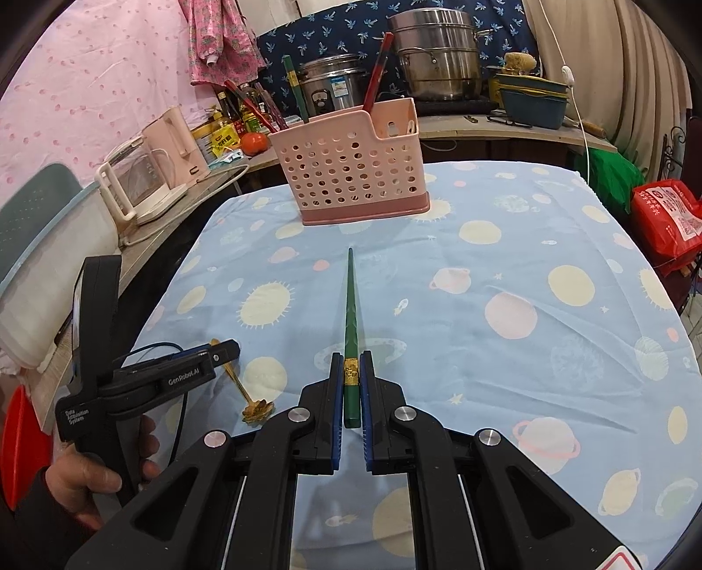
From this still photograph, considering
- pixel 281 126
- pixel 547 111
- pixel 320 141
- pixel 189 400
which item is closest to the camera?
pixel 189 400

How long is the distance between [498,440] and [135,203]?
770 mm

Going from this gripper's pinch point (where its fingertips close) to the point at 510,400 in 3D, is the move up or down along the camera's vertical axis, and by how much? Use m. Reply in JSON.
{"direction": "down", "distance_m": 0.034}

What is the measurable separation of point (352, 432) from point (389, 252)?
191 mm

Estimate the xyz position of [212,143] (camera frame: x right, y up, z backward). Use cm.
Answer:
(-50.8, 54.9, -77.3)

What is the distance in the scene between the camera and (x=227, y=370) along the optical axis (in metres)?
0.231

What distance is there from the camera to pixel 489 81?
0.636 meters

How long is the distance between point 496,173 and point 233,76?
117.9 cm

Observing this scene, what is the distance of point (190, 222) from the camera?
0.591m

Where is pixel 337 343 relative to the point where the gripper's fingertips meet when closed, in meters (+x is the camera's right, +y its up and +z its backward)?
(-0.014, -0.004, -0.096)

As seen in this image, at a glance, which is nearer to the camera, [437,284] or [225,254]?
[437,284]

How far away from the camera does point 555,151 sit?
21.13 inches

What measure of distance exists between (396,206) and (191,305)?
306 mm

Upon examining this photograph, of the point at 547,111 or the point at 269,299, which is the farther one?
the point at 547,111

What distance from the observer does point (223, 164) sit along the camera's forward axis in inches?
26.83

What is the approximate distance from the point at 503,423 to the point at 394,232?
23.9 cm

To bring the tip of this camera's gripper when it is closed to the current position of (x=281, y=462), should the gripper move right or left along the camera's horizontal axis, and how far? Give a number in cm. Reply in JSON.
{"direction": "left", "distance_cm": 1.9}

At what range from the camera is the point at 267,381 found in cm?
21.5

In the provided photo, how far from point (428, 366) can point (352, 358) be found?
0.275ft

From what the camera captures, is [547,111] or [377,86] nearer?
[377,86]

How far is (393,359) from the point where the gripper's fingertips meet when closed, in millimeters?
78

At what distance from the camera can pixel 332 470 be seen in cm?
6.6

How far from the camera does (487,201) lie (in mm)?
321

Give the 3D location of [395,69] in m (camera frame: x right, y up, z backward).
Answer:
(0.180, 0.952, -0.843)

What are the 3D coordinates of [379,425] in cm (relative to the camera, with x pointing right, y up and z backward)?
(0.8, -4.0, -7.7)

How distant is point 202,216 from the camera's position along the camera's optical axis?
0.609m

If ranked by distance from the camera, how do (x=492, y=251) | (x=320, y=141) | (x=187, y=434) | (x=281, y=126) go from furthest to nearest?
(x=281, y=126) > (x=320, y=141) > (x=492, y=251) > (x=187, y=434)
